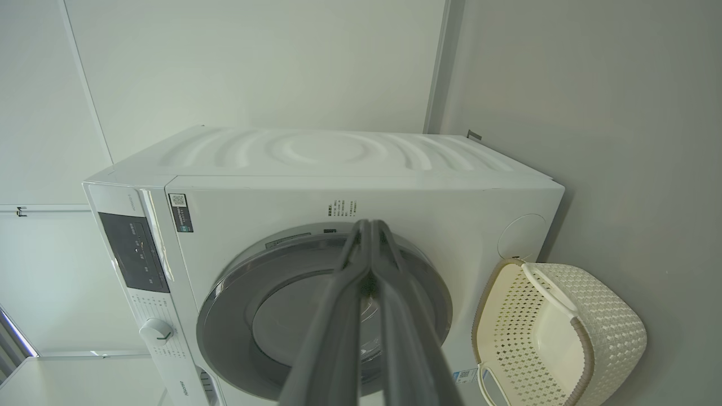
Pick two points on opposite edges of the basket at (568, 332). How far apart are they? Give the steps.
True span ≈ 28.8 cm
Edge pixels: (472, 332), (645, 332)
Span in the image = 645 - 472 = 173 px
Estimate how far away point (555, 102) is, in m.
0.556
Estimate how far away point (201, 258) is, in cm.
45.5
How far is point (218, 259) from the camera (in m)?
0.459
